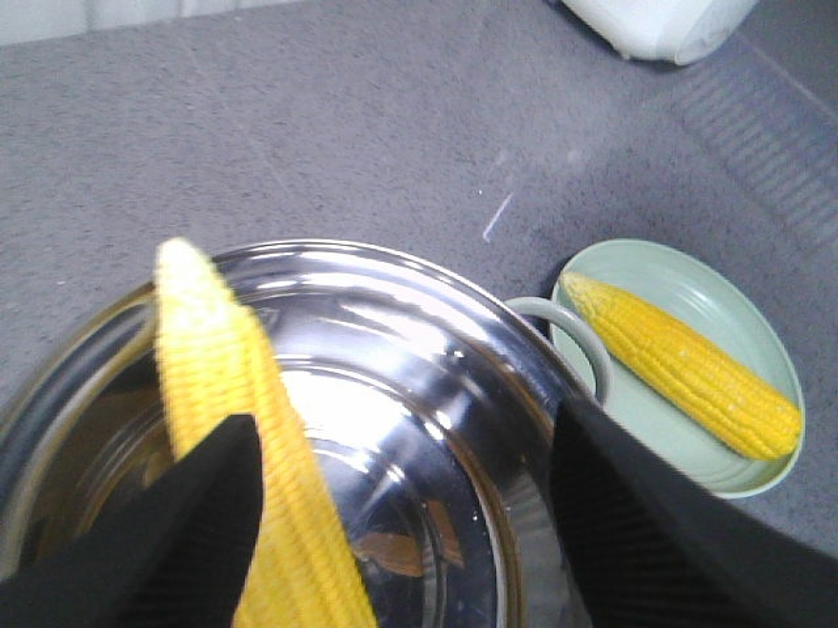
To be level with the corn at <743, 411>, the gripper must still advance 27 centimetres.
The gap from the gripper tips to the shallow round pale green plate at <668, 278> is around 45 centimetres.
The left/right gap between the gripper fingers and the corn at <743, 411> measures 23 centimetres to the right.
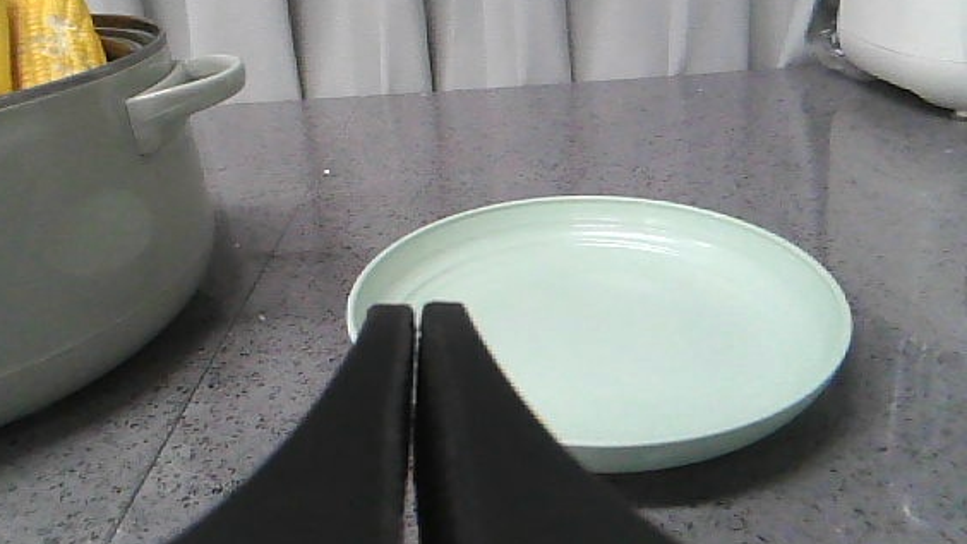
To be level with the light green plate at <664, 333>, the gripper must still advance 20 centimetres.
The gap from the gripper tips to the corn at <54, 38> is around 35 centimetres.
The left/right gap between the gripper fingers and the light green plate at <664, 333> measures 10 centimetres to the right.
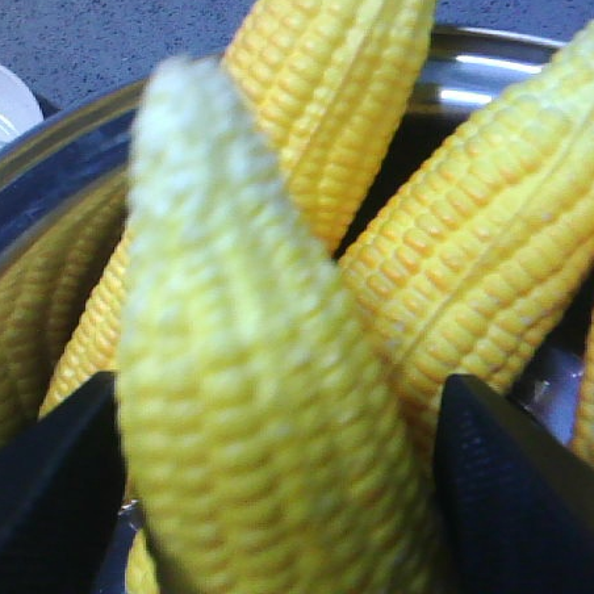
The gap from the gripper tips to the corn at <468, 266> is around 4 centimetres.
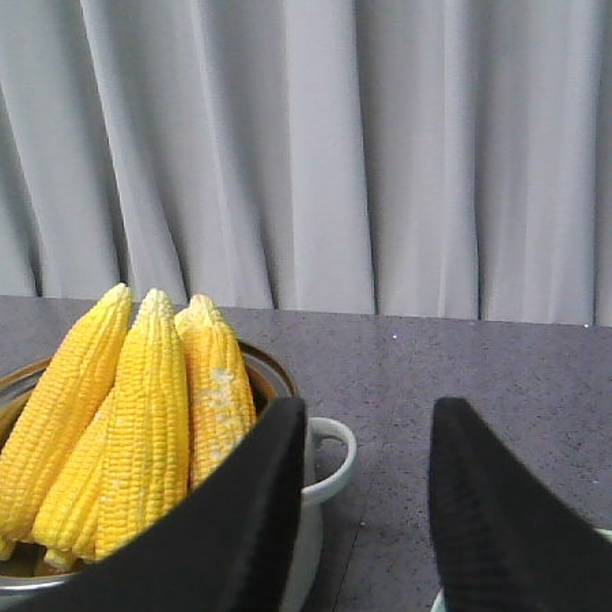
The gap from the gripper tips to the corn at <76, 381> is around 39 centimetres.
